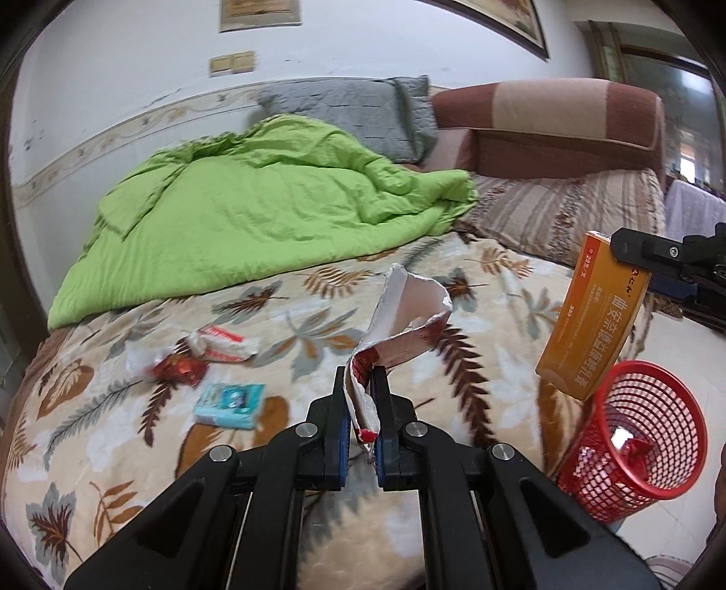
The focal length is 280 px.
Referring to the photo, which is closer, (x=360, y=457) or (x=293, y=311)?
(x=360, y=457)

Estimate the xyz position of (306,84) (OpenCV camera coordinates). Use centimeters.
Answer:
(-19.0, -76.0, 74.0)

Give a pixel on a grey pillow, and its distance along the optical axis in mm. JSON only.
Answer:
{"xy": [354, 113], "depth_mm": 820}

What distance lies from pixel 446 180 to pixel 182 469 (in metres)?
0.81

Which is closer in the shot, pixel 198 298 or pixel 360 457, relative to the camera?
pixel 360 457

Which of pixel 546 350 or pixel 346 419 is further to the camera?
pixel 546 350

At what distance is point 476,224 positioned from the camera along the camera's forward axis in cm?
70.4

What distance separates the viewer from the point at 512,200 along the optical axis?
68.2 cm

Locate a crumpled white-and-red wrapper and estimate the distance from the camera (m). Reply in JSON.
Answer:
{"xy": [223, 344], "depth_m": 0.334}

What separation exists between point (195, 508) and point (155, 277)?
633 millimetres

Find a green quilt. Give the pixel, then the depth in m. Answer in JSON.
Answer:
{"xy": [254, 213], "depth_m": 0.640}

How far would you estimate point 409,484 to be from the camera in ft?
0.21

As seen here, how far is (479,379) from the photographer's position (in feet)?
0.92

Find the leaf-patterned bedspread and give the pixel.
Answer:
(135, 454)

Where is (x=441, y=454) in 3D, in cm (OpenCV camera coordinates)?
(2.1, 4.1, 6.5)

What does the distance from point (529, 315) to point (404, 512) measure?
0.33m

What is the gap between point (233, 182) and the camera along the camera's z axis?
658 mm

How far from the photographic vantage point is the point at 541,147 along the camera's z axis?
66.2 cm

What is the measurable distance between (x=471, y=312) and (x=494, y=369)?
132 millimetres

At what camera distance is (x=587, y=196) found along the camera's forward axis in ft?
1.65

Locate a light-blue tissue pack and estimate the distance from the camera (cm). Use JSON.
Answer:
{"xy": [228, 403], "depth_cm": 26.0}

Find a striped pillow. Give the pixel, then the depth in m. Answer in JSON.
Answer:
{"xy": [566, 213], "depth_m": 0.533}

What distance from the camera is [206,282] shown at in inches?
21.39
